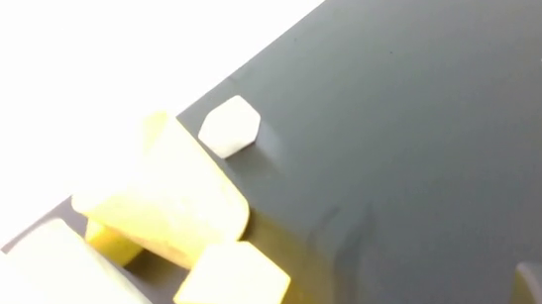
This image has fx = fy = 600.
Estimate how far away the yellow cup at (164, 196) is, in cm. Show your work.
Actual span ≈ 6.3 cm
Edges: (122, 234), (209, 157)
Apparent span = √((209 − 122)² + (234 − 157)²) = 116 px
Distance = focal length × actual span / apparent span = 600 × 6.3 / 116 = 32.6 cm
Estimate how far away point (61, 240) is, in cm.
30.8
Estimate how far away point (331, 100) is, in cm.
39.5
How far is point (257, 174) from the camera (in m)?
0.391
